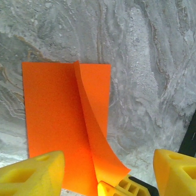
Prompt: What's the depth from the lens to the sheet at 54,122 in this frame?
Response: 6.1 inches

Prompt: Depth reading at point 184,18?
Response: 11.7 inches

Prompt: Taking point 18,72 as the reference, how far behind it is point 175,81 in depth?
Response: 7.7 inches

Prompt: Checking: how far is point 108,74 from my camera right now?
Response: 7.5 inches

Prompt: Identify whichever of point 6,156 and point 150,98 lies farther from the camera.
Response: point 150,98

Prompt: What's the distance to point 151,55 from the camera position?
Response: 9.7 inches

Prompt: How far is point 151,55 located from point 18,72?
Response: 7.6 inches

